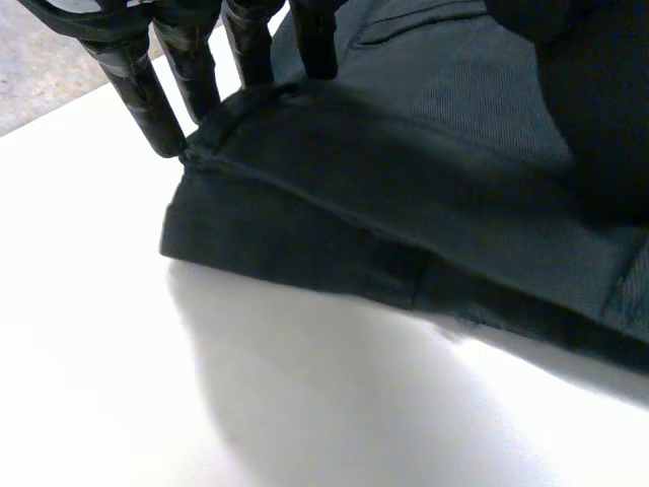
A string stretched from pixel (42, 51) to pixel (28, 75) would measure 0.034 meters.
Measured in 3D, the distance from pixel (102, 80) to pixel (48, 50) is 0.064 meters.
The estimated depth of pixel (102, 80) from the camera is 0.531 meters.
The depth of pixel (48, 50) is 0.487 meters.
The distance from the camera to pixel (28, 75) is 0.486 meters.
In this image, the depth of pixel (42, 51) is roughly 0.484 meters.
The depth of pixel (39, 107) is 0.504 meters.
